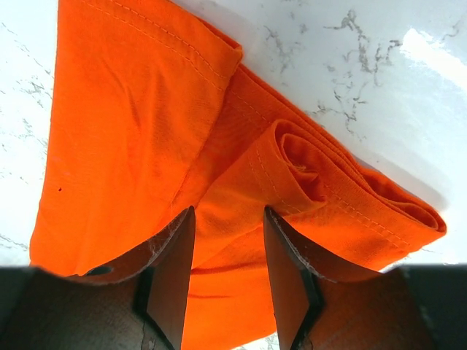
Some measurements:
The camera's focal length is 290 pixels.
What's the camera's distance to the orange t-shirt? Estimated at 15.1 centimeters.
